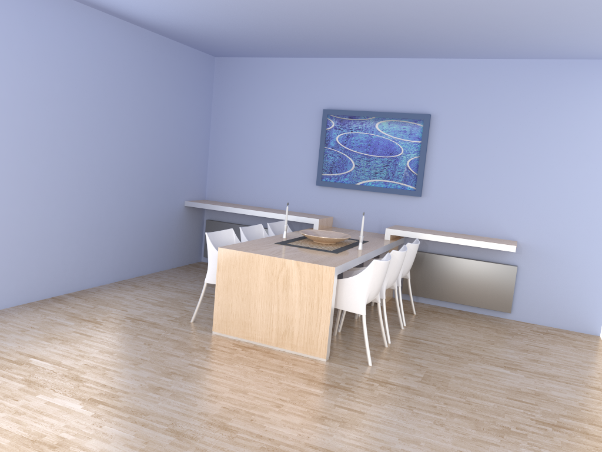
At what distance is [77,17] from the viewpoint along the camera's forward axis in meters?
4.71

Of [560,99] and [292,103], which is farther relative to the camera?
[292,103]

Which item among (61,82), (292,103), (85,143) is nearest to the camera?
(61,82)

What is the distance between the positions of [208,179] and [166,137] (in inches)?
39.9

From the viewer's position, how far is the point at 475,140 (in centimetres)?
556

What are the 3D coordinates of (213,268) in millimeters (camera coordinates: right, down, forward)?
(-744, 356, 4412)

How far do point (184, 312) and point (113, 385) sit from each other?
1.59 meters

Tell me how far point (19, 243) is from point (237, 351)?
2163 mm

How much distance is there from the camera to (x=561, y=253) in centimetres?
531

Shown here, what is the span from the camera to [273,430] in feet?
9.30

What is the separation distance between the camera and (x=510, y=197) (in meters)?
5.46

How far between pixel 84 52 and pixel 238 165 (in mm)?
2395

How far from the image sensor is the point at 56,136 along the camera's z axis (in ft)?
15.3

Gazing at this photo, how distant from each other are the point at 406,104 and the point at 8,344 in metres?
4.46

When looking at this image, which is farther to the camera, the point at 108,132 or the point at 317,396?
the point at 108,132

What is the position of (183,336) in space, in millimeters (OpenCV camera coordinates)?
(-934, 878, 4151)

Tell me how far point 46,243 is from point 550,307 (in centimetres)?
498

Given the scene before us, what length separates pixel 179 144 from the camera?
20.7 ft

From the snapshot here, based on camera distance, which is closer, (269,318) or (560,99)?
(269,318)

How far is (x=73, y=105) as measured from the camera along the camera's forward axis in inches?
189

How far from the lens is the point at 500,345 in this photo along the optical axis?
4.64 meters

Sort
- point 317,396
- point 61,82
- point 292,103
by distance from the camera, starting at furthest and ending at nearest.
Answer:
point 292,103, point 61,82, point 317,396

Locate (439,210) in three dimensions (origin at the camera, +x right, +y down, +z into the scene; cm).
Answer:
(153, -17, 577)
